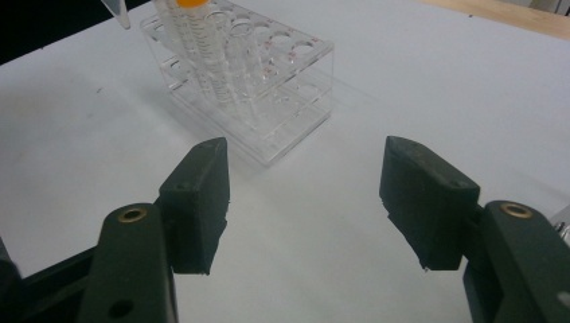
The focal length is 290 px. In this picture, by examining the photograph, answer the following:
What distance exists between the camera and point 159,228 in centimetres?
6.6

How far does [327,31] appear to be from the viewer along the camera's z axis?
0.36 meters

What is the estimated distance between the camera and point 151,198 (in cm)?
23.0

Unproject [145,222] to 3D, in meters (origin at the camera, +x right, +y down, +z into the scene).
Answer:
(-0.032, 0.014, 0.068)

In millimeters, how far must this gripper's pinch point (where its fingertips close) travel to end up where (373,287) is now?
105

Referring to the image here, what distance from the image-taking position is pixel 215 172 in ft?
0.29

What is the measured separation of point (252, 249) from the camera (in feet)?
0.65

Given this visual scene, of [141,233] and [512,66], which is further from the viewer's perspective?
[512,66]

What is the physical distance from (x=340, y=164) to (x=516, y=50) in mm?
242

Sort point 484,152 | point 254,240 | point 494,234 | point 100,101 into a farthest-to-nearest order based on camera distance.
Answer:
1. point 100,101
2. point 484,152
3. point 254,240
4. point 494,234

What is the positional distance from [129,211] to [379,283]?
0.16 metres

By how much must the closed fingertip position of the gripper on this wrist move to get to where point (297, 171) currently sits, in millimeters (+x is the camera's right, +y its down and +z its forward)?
(2, 2, 122)

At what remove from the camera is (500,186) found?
0.21 metres

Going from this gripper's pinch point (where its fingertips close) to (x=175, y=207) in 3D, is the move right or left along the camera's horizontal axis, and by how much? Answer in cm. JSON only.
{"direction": "left", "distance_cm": 3.6}

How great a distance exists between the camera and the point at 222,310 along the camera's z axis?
176mm

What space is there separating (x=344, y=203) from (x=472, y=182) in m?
0.14

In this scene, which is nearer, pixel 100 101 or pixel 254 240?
pixel 254 240

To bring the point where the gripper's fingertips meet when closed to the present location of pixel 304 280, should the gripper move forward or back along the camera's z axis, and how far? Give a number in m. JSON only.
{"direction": "forward", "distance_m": 0.070}

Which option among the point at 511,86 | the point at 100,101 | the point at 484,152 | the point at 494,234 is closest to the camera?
the point at 494,234

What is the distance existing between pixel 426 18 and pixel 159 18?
0.31 metres

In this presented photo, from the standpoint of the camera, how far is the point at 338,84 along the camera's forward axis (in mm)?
296

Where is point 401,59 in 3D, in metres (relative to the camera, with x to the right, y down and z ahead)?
(0.125, -0.108, 0.311)

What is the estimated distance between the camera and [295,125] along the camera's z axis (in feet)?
0.84

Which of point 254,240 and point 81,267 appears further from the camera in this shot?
point 254,240

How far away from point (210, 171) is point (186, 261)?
0.03 m

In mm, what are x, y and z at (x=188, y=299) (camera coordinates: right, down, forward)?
(-60, 86, 181)

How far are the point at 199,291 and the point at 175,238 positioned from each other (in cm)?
12.8
